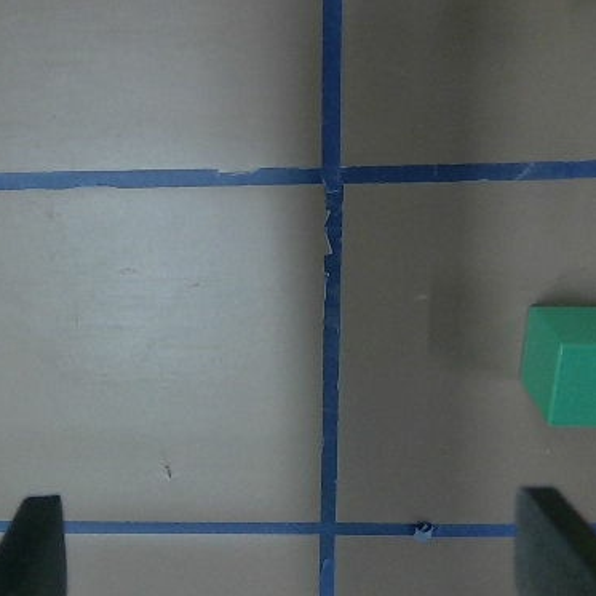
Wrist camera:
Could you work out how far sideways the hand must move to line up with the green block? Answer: 172 millimeters right, approximately.
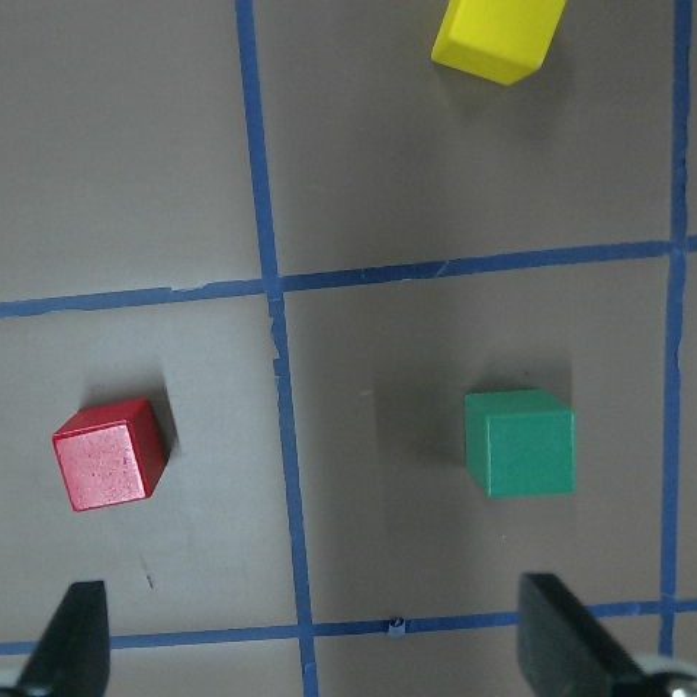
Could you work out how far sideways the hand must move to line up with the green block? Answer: 132 millimeters right, approximately.
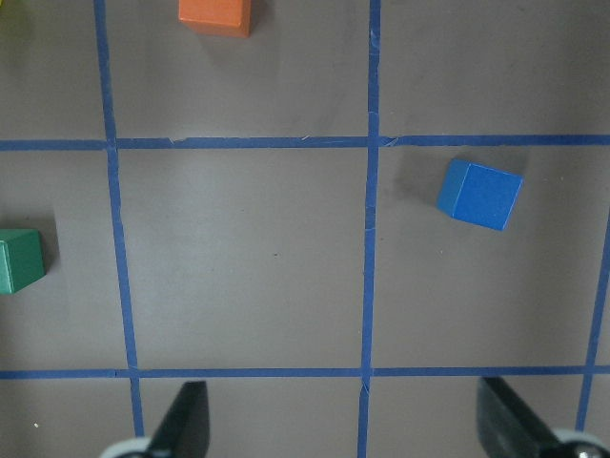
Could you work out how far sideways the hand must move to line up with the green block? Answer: 275 millimeters left, approximately.
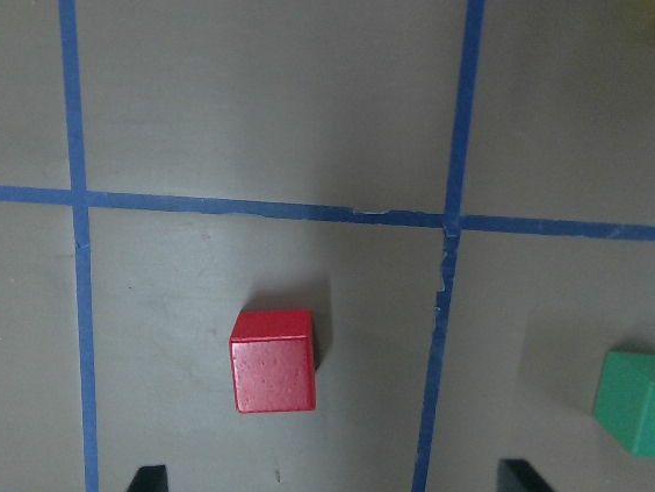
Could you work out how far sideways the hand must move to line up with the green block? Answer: 198 millimeters right, approximately.
